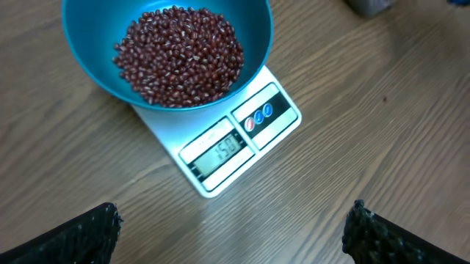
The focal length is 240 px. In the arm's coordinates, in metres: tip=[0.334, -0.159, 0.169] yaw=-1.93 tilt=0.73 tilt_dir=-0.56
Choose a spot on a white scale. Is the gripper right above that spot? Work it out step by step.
White scale: at (243, 143)
Spot straight below the gripper: (207, 203)
Gap right in the image: about 0.038 m
Gap up in the image: about 0.066 m
Image right, in the arm's axes = (cos(yaw), sin(yaw)) = (cos(-1.93), sin(-1.93)) = (-0.352, -0.936)
Image up, in the arm's axes = (-sin(yaw), cos(yaw)) = (0.936, -0.352)
Move = gap right * image right + gap up * image up = 0.038 * (-0.352, -0.936) + 0.066 * (0.936, -0.352) = (0.048, -0.059) m
Goal = tip + move = (0.334, -0.159) + (0.048, -0.059) = (0.382, -0.218) m
Length of the move = sqrt(0.048^2 + (-0.059)^2) = 0.076 m
Lined up (within 0.02 m)? 0.076 >= 0.02, so no
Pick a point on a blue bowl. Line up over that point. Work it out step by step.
Blue bowl: at (255, 26)
Spot straight below the gripper: (207, 203)
Gap right in the image: about 0.037 m
Gap up in the image: about 0.170 m
Image right, in the arm's axes = (cos(yaw), sin(yaw)) = (cos(-1.93), sin(-1.93)) = (-0.352, -0.936)
Image up, in the arm's axes = (-sin(yaw), cos(yaw)) = (0.936, -0.352)
Move = gap right * image right + gap up * image up = 0.037 * (-0.352, -0.936) + 0.170 * (0.936, -0.352) = (0.146, -0.094) m
Goal = tip + move = (0.334, -0.159) + (0.146, -0.094) = (0.480, -0.253) m
Length of the move = sqrt(0.146^2 + (-0.094)^2) = 0.174 m
Lined up to begin with (within 0.02 m)? 0.174 >= 0.02, so no
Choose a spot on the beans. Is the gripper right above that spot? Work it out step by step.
Beans: at (181, 53)
Spot straight below the gripper: (207, 203)
Gap right in the image: about -0.034 m
Gap up in the image: about 0.144 m
Image right, in the arm's axes = (cos(yaw), sin(yaw)) = (cos(-1.93), sin(-1.93)) = (-0.352, -0.936)
Image up, in the arm's axes = (-sin(yaw), cos(yaw)) = (0.936, -0.352)
Move = gap right * image right + gap up * image up = -0.034 * (-0.352, -0.936) + 0.144 * (0.936, -0.352) = (0.147, -0.019) m
Goal = tip + move = (0.334, -0.159) + (0.147, -0.019) = (0.481, -0.178) m
Length of the move = sqrt(0.147^2 + (-0.019)^2) = 0.148 m
Lined up (within 0.02 m)? 0.148 >= 0.02, so no
